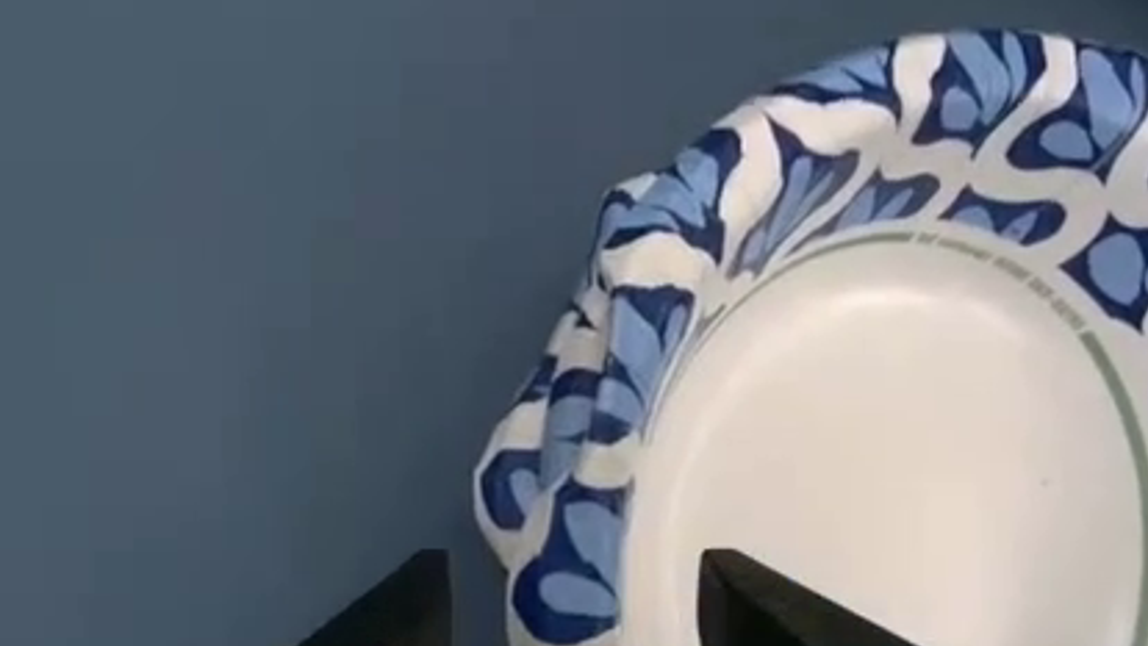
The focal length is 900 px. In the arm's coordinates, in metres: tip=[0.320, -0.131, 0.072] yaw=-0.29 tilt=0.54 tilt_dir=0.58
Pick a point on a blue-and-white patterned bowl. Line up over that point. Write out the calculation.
Blue-and-white patterned bowl: pixel (1021, 145)
Spot straight below the gripper: (558, 587)
Offset right in the image ≈ 0.087 m
Offset up in the image ≈ 0.070 m
Image right, in the arm's axes = (cos(yaw), sin(yaw)) = (cos(-0.29), sin(-0.29)) = (0.958, -0.286)
Image up, in the arm's axes = (-sin(yaw), cos(yaw)) = (0.286, 0.958)
Move = offset right × image right + offset up × image up = 0.087 × (0.958, -0.286) + 0.070 × (0.286, 0.958) = (0.103, 0.042) m
Goal = tip + move = (0.320, -0.131) + (0.103, 0.042) = (0.423, -0.089) m
Distance to move = √(0.103² + 0.042²) = 0.111 m
Already lined up (within 0.02 m)? 0.111 ≥ 0.02, so no
